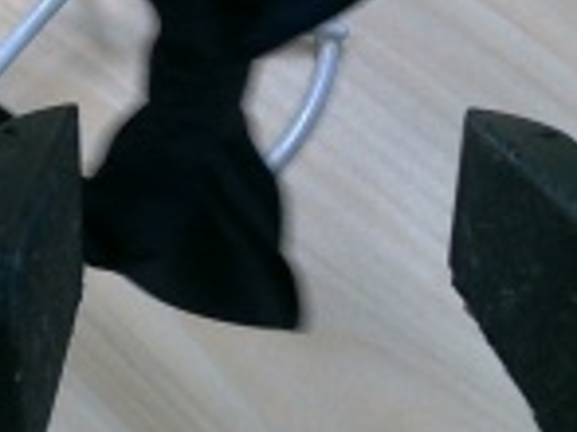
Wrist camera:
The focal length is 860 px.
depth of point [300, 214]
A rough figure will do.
Estimated at 24 centimetres.
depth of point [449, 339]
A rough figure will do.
Estimated at 23 centimetres.
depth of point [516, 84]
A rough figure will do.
Estimated at 25 centimetres.
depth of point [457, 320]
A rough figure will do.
Estimated at 23 centimetres.
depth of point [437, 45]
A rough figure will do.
Estimated at 25 centimetres.
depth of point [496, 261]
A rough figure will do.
Estimated at 10 centimetres.
